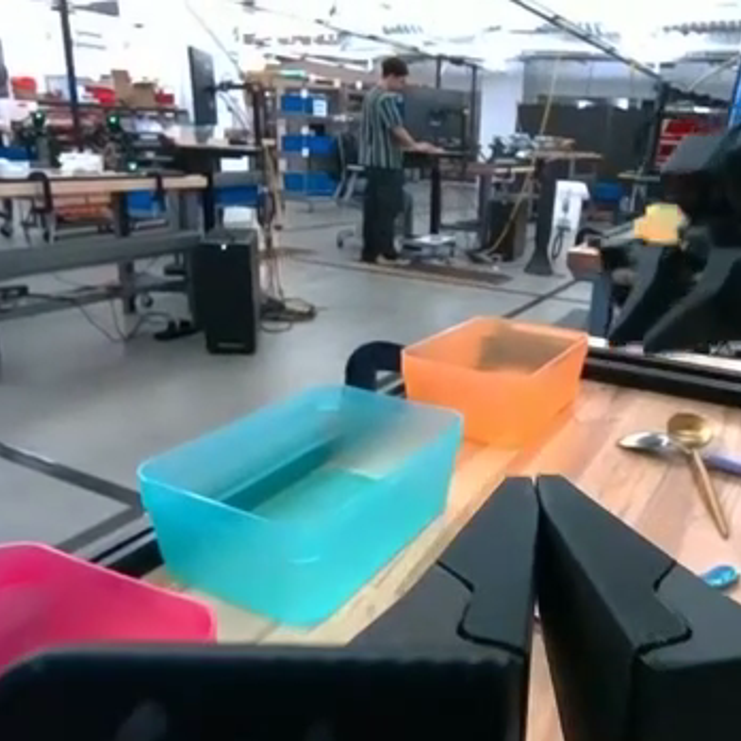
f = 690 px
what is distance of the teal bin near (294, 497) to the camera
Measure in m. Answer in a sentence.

Seen from the camera, the teal bin near (294, 497) lies at a depth of 0.489 m.

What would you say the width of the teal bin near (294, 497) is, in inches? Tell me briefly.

For the teal bin near (294, 497), the width is 7.6 in.

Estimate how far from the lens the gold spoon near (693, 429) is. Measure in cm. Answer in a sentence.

From where the picture was taken, the gold spoon near (693, 429) is about 62.4 cm away.

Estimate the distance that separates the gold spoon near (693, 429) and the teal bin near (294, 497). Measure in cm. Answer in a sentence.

Measured in 3D, the distance from the gold spoon near (693, 429) to the teal bin near (294, 497) is 35.4 cm.

